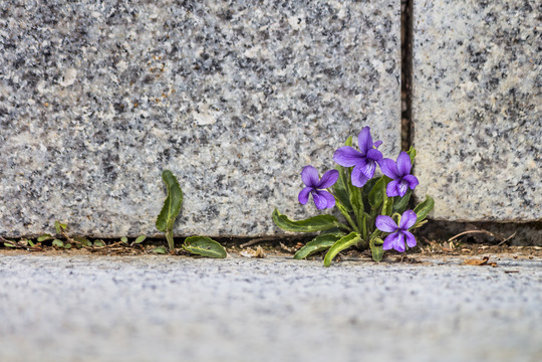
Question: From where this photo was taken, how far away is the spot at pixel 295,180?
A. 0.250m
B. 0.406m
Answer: A

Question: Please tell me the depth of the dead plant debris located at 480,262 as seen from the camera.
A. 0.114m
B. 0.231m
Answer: B

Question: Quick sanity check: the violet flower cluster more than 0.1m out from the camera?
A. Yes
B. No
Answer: A

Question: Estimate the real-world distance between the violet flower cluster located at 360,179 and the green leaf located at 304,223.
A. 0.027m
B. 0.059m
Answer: A

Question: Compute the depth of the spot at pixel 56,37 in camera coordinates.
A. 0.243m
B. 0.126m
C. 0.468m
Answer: A

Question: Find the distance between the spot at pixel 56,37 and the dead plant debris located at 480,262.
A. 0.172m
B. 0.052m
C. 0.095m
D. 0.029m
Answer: A

